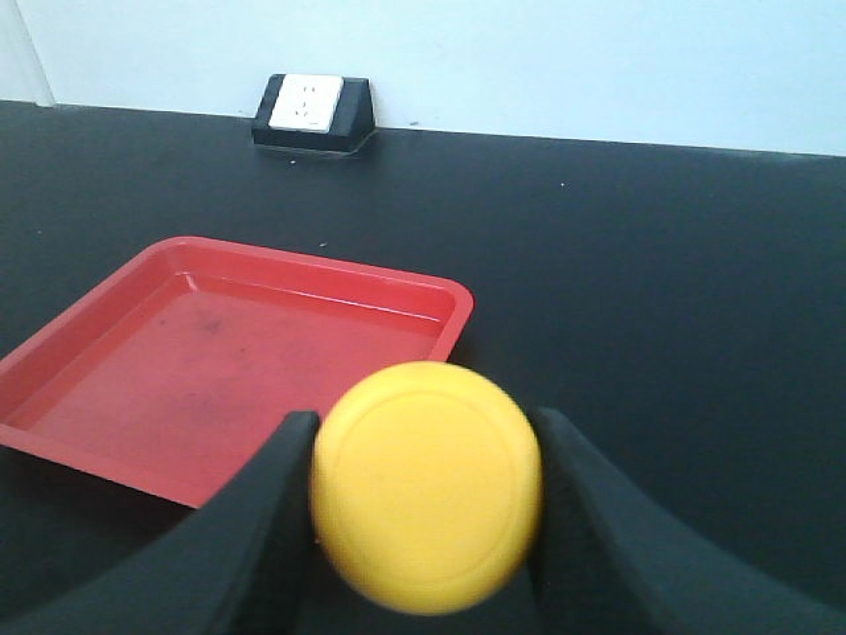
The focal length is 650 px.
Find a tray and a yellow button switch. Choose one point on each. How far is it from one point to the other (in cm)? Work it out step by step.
Tray: at (156, 384), depth: about 52.2 cm
Yellow button switch: at (427, 466), depth: about 10.3 cm
Gap across the image: about 21.5 cm
Depth gap = 52.2 - 10.3 = 41.9 cm
Distance = sqrt(gap across the image^2 + depth gap^2) = sqrt(21.5^2 + 41.9^2) = 47.1 cm
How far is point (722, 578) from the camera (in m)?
0.07
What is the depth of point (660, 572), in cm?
7.0
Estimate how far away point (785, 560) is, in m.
0.38
